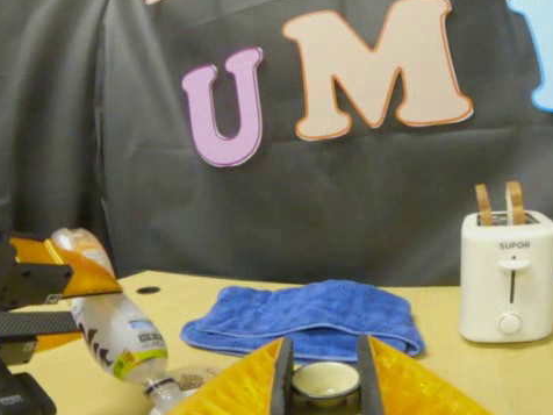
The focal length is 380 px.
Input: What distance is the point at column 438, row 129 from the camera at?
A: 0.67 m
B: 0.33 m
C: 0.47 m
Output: A
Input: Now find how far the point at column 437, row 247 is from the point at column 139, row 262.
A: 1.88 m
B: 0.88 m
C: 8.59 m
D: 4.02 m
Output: B
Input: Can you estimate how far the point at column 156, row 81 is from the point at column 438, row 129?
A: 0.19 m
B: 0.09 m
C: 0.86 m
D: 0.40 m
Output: C
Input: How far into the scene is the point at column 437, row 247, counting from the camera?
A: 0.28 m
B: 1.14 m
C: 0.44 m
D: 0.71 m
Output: D
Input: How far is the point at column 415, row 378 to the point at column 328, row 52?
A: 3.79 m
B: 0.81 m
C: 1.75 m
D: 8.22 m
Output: B
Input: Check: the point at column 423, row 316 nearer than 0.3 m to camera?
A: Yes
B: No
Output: B
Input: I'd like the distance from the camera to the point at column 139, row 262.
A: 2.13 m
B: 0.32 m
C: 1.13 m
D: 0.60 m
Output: C
